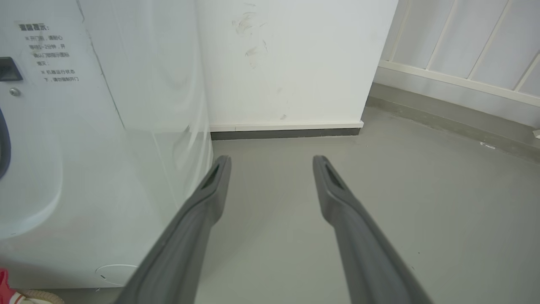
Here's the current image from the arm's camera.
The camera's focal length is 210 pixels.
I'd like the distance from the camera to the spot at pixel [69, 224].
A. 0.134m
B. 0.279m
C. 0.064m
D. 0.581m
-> B.
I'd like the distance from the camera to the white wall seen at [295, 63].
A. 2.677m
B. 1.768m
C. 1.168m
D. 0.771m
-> D.
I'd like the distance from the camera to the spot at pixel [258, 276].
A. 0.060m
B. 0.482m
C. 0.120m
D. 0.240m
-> B.
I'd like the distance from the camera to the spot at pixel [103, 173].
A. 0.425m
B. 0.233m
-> B.
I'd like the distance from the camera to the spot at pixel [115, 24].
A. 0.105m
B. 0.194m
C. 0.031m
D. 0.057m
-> B.
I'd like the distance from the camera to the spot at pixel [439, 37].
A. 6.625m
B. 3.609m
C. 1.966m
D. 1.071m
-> D.
